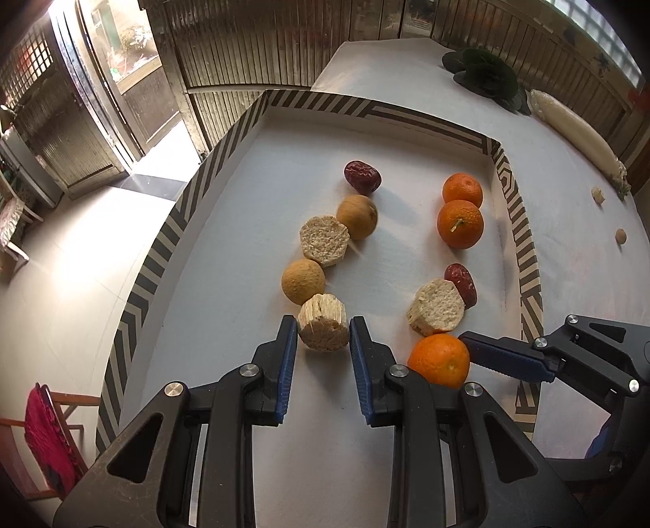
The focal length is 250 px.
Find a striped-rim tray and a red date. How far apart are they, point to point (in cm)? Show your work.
Striped-rim tray: pixel (159, 252), depth ~ 12.0 cm
Red date: pixel (362, 177), depth ~ 16.2 cm
Gap in the image plane ~ 13.1 cm
Depth gap = 16.2 - 12.0 = 4.2 cm
Distance = sqrt(gap in the image plane**2 + depth gap**2) = sqrt(13.1**2 + 4.2**2) = 13.8 cm
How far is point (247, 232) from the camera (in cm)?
15.8
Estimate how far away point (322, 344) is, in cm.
11.6
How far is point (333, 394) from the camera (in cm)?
11.9
